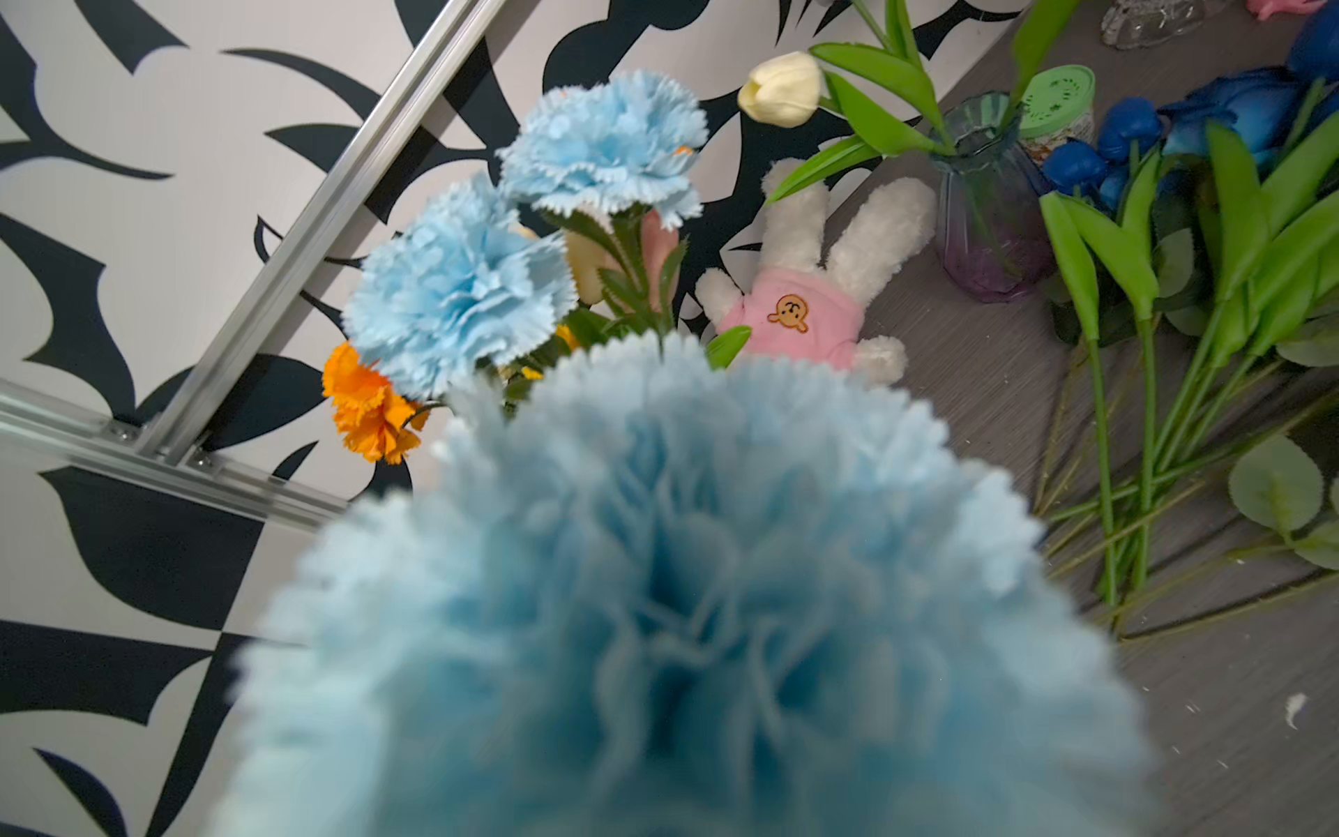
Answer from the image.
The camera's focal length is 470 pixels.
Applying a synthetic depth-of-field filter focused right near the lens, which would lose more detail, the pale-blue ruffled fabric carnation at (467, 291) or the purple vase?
the purple vase
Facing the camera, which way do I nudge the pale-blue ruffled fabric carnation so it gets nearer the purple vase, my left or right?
left
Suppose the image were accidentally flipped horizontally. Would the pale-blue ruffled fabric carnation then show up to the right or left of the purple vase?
right
